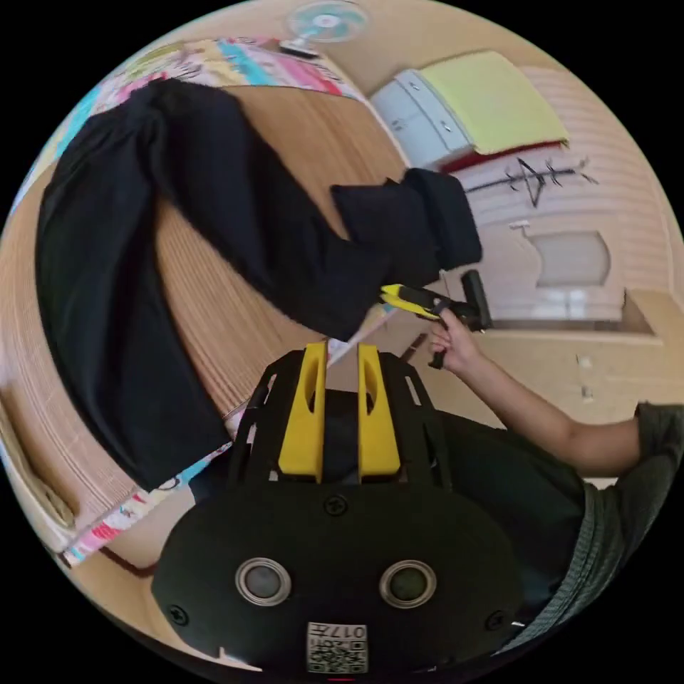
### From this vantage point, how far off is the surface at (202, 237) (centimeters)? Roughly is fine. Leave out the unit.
28

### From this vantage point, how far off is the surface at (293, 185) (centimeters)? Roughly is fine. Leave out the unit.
37

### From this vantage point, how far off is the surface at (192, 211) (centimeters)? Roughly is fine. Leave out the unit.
25

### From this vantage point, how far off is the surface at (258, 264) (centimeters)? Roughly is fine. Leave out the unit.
33

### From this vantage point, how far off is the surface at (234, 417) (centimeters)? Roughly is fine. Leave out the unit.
32

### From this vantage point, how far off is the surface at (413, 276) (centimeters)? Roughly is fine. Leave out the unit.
60

